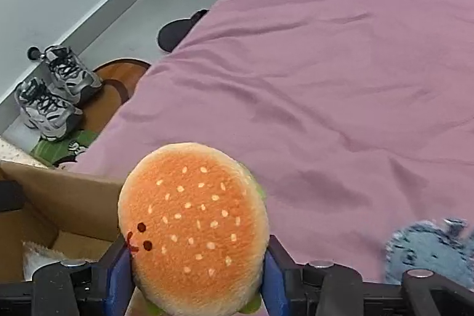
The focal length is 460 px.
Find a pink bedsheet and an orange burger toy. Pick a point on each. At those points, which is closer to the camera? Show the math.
Pink bedsheet: pixel (402, 96), depth ≈ 34.2 cm
Orange burger toy: pixel (196, 231), depth ≈ 11.9 cm
Comparison: 11.9 < 34.2
Closer to the camera: orange burger toy
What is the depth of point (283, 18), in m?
0.457
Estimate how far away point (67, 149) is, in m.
1.147
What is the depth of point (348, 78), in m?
0.375
